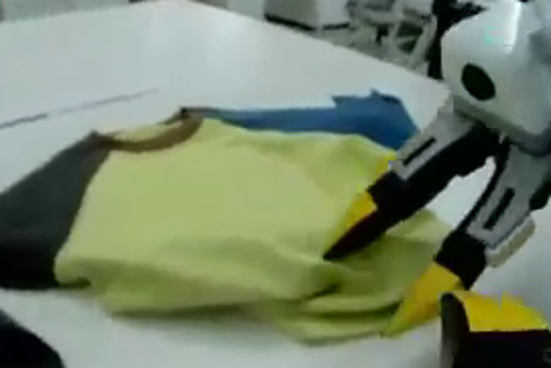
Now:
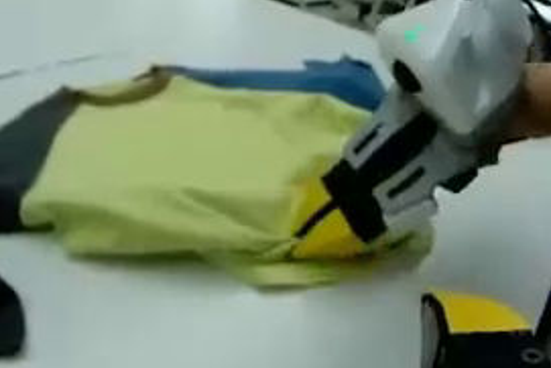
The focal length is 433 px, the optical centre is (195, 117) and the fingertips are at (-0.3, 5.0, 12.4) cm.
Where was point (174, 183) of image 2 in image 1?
[212, 234]
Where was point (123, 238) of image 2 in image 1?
[162, 293]
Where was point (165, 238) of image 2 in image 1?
[206, 291]
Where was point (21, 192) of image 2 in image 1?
[55, 247]
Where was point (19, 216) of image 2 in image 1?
[54, 273]
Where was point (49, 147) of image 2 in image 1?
[82, 198]
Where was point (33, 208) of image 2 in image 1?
[68, 264]
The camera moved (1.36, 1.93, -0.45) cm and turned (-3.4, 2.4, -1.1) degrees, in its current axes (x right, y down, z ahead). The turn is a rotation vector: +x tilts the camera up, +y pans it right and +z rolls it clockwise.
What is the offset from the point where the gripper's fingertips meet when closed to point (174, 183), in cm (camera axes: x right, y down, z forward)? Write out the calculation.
In image 1: (212, 234)
Lens distortion: too large to triangulate
Depth by eye ≈ 29.4 cm
Right of the camera = (x − centre x) × depth ÷ focal length = (174 − 195) × 29.4 ÷ 433 = -1.4 cm
Down from the camera = (y − centre y) × depth ÷ focal length = (183 − 117) × 29.4 ÷ 433 = 4.5 cm
Offset = (right, down, depth) − fingertips = (-1.4, 4.5, 29.4) − (-0.3, 5.0, 12.4) = (-1.1, -0.5, 17.0) cm
Between the fingers? no
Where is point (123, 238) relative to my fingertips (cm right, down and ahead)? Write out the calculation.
In image 1: (162, 293)
Lens distortion: too large to triangulate
Depth by eye ≈ 25.8 cm
Right of the camera ≈ -4.5 cm
Down from the camera ≈ 7.5 cm
Offset = (right, down, depth) − fingertips = (-4.5, 7.5, 25.8) − (-0.3, 5.0, 12.4) = (-4.2, 2.5, 13.4) cm
Between the fingers? no
